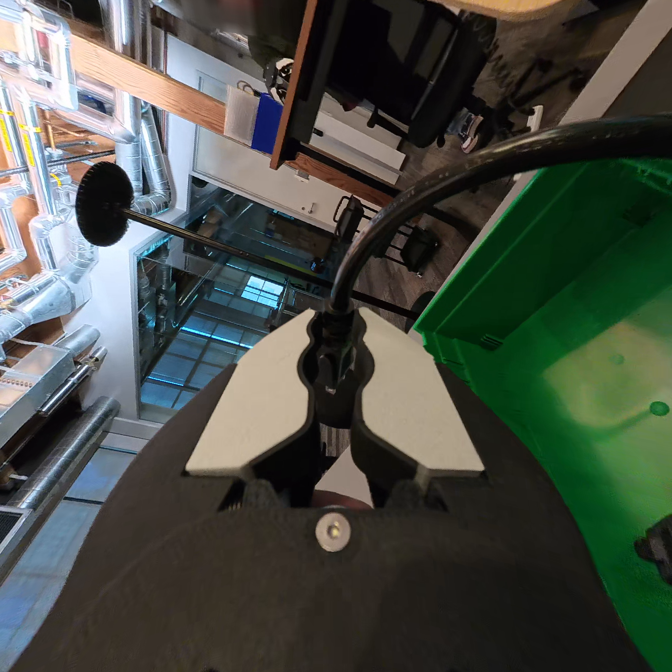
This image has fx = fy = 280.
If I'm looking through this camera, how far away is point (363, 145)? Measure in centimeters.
328.6
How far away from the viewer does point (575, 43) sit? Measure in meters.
1.383
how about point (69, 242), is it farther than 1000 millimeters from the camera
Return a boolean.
True
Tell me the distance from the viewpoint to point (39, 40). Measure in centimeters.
175.6
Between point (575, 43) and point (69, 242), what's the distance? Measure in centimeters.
372.0
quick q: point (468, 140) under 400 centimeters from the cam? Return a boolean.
True
